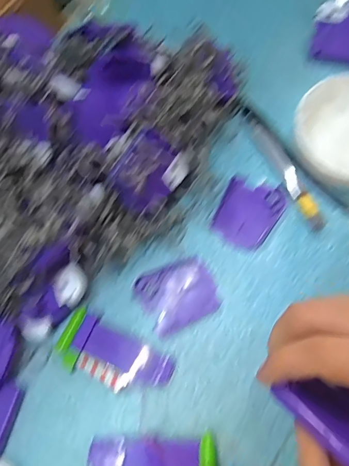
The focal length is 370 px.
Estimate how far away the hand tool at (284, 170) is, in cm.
32.9
